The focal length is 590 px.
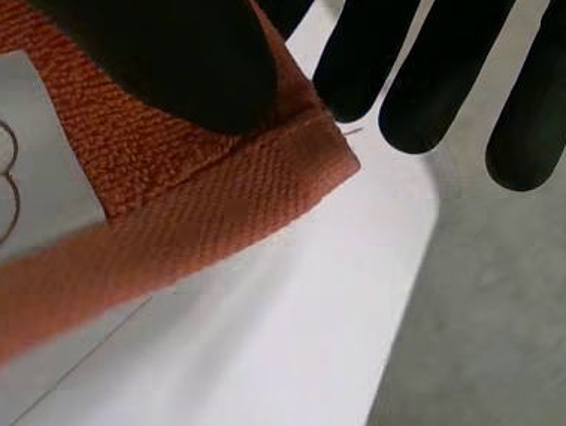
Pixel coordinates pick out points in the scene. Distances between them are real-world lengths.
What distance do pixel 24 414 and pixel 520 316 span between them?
0.567 metres

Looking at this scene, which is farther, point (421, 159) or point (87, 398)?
point (421, 159)

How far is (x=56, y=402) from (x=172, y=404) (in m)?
0.046

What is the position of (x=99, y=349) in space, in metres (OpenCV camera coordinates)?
(-0.062, 0.046, 0.211)

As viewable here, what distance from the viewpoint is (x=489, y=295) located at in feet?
2.099

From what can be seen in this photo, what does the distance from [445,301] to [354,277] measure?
1.087 feet

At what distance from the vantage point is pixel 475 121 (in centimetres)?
56.2

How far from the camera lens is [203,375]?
242mm

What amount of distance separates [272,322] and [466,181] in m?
0.369

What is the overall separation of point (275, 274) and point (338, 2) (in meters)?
0.352

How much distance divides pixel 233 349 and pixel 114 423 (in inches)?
2.64

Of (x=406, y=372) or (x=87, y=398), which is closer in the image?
(x=87, y=398)

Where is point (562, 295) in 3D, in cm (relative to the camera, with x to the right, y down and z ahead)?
(29.6, 8.8, 60.5)

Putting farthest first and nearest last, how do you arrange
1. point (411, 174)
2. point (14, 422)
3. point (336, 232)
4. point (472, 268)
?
point (472, 268)
point (411, 174)
point (336, 232)
point (14, 422)

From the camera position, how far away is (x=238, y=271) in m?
0.285

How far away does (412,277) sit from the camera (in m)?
0.444

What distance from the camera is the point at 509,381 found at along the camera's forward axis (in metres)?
0.679

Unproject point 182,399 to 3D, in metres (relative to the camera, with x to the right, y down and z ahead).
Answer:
(-0.037, 0.069, 0.230)

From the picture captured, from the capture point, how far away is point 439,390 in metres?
0.727

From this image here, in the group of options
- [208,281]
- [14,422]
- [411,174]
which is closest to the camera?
[14,422]

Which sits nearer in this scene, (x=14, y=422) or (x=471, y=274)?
(x=14, y=422)

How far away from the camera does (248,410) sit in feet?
0.834

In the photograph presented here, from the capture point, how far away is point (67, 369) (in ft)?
0.655
